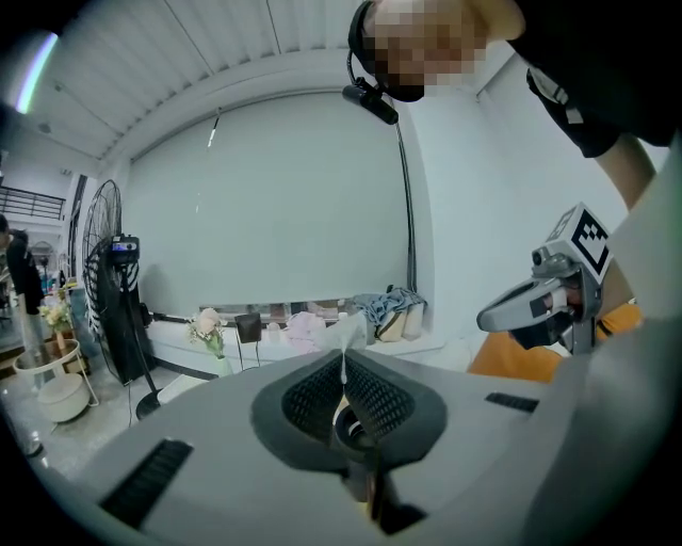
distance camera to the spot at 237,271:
1090 mm.
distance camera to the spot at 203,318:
422 mm.
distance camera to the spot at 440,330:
907 mm.
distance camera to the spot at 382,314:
912 mm.
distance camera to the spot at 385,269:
1157 mm.
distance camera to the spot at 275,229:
1088 mm.
